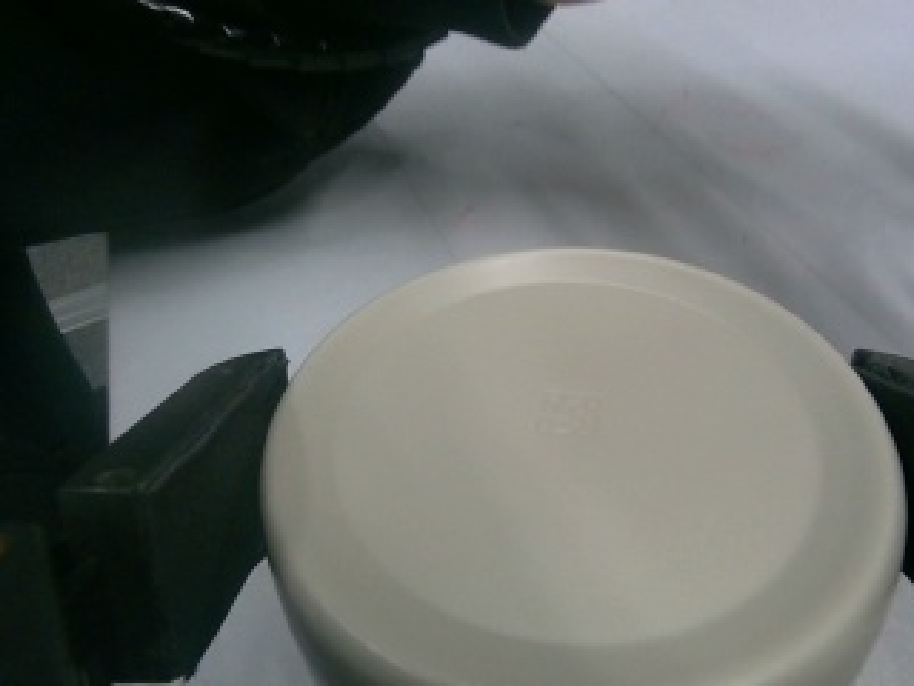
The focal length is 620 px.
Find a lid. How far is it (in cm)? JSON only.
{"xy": [586, 487], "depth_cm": 7.1}
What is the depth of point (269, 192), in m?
0.217
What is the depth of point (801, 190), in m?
0.203
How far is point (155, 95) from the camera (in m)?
0.185
